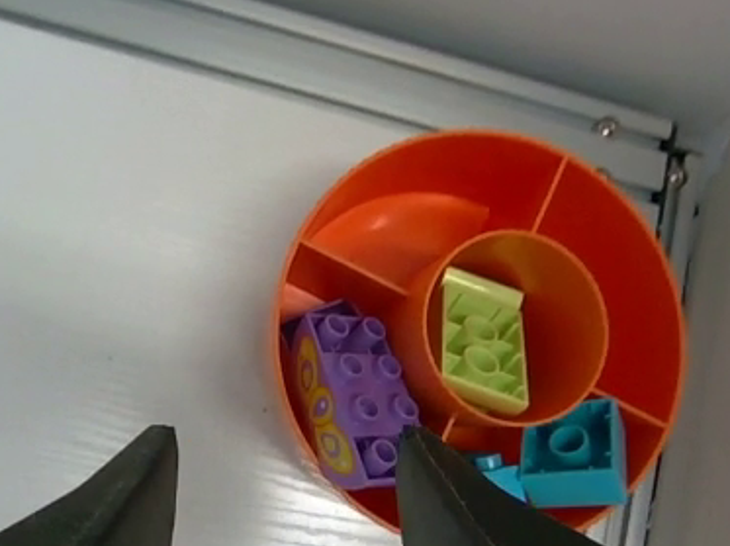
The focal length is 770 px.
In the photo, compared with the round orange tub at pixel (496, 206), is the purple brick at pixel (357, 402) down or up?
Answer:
down
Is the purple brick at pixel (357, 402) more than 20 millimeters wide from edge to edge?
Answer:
yep
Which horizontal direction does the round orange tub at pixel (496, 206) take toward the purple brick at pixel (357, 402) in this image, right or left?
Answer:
left
